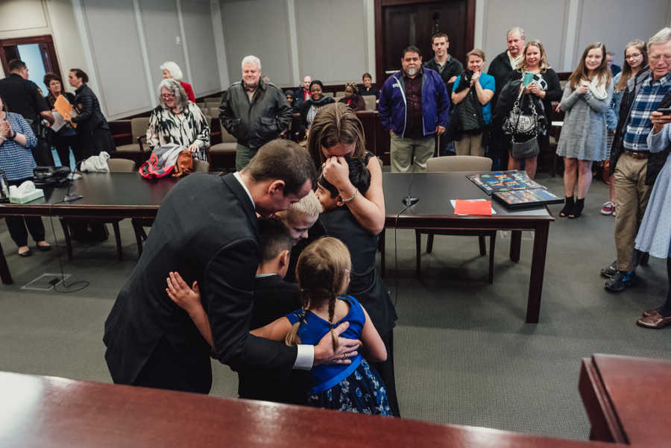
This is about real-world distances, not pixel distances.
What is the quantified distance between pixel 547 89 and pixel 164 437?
14.2ft

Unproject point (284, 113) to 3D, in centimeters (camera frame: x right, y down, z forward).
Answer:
(-48, -103, 418)

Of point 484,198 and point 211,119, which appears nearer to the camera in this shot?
point 484,198

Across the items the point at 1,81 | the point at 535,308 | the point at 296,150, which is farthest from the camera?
the point at 1,81

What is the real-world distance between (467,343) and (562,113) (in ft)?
14.8

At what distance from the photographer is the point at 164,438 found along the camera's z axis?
19.2 inches

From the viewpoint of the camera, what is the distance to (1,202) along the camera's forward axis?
3.22 metres

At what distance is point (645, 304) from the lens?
9.14 feet

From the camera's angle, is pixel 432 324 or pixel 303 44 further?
pixel 303 44

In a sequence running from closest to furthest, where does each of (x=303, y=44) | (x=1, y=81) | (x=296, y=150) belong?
(x=296, y=150) < (x=1, y=81) < (x=303, y=44)

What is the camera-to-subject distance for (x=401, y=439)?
0.46 metres

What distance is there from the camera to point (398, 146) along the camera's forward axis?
4.25m

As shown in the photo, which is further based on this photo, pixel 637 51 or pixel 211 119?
pixel 211 119

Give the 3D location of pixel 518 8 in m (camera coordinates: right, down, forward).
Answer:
(3.47, -4.09, 8.48)

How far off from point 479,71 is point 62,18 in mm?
6095

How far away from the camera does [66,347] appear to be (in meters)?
2.70

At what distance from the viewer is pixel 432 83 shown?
4.09m

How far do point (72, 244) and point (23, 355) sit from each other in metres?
1.83

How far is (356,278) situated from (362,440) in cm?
115

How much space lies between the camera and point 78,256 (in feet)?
13.1

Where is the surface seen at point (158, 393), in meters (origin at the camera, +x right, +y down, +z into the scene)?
(-0.22, 0.21, 0.55)

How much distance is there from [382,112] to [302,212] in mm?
3104

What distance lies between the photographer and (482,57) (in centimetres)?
439
